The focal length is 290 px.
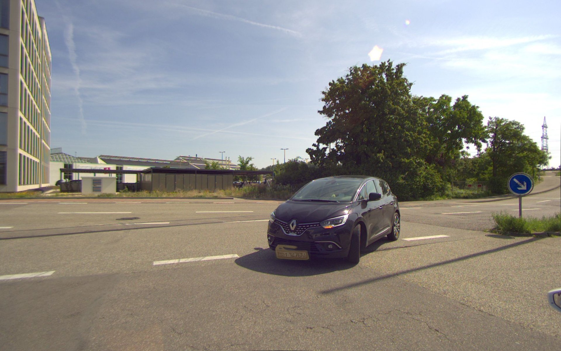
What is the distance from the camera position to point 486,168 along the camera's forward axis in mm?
36669

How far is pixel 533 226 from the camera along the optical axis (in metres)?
8.23

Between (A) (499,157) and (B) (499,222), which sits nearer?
(B) (499,222)

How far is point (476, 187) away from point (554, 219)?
2857 centimetres

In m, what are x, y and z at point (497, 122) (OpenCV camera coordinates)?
(27.29, -6.72, 36.53)

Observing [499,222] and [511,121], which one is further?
[511,121]

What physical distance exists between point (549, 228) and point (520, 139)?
35151 millimetres

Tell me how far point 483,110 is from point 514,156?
7.38 m

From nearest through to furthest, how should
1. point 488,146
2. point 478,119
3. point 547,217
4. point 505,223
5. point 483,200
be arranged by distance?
point 505,223 < point 547,217 < point 483,200 < point 478,119 < point 488,146

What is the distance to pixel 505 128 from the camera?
125 ft

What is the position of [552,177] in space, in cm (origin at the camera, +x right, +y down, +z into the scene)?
(4583, -10, 4891)

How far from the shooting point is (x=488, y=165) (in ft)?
127

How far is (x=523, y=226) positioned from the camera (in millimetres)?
8350

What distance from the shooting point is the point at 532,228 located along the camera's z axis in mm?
8357

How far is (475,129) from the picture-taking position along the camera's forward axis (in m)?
37.1

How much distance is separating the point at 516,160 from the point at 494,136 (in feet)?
16.3

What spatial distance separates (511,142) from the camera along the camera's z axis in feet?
117

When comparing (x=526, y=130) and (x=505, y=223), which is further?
(x=526, y=130)

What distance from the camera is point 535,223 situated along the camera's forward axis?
8.42m

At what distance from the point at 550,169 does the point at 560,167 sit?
32.3 ft

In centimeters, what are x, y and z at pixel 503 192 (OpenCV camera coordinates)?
(2373, 148, 3087)

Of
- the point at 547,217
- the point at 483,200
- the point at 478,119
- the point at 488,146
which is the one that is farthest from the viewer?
the point at 488,146

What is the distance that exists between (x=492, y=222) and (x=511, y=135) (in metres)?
37.3
